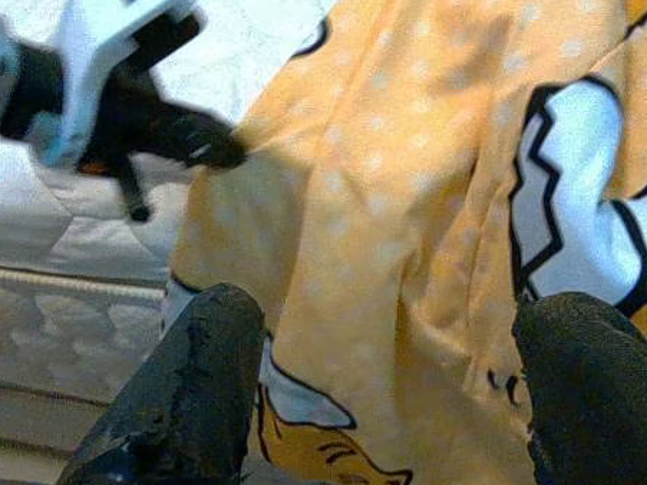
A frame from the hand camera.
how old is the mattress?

i can't tell the mattress's age from a photo.

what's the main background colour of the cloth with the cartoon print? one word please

orange

Depth estimate for the blanket at 464,187, please.

0.315 m

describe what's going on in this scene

a printed cloth with pale dots and cartoon shapes is spread over a white quilted mattress. two dark gripper fingers reach in from the bottom, and another robot gripper at the upper left is at the edge of the cloth, seemingly pinching it.

More than 0.3 m between the camera and the spot at pixel 124,355? (Y/N)

Y

how far is it the spot at pixel 542,422 to the blanket at 464,187

0.234 m

